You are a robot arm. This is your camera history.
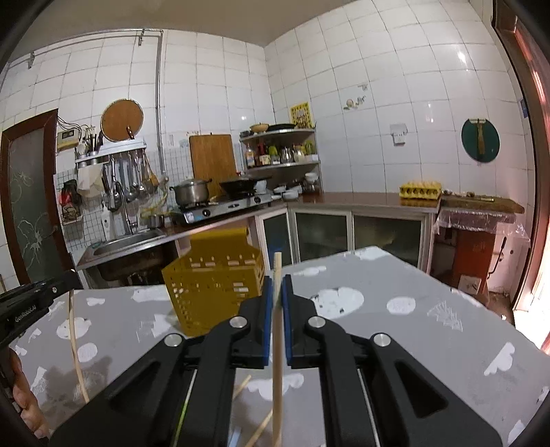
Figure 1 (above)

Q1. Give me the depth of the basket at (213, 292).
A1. 29.0 cm

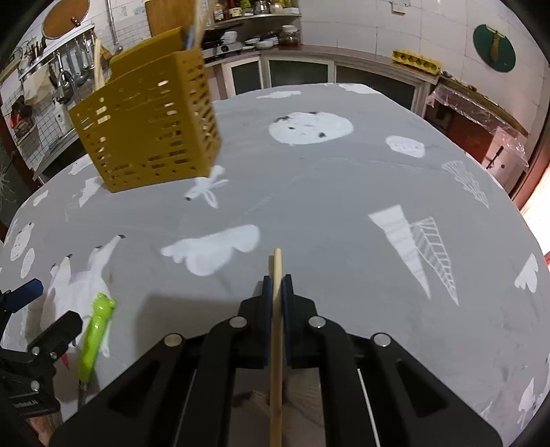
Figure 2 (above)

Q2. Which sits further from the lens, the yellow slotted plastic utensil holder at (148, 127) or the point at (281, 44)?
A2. the point at (281, 44)

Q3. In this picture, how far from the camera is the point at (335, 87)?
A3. 36.3 cm

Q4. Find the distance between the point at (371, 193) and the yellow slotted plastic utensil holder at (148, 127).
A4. 21.8 cm

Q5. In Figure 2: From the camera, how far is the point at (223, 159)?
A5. 22.4 cm

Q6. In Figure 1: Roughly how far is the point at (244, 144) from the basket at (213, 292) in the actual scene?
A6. 197.2 cm

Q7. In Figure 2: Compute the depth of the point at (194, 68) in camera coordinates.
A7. 15.0 cm

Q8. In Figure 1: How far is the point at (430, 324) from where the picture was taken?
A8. 24.5 cm

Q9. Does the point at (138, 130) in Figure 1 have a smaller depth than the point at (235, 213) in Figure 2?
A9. no

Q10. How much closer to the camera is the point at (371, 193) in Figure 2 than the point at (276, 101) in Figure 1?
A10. 200.4 cm

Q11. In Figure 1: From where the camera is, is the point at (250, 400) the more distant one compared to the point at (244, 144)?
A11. no

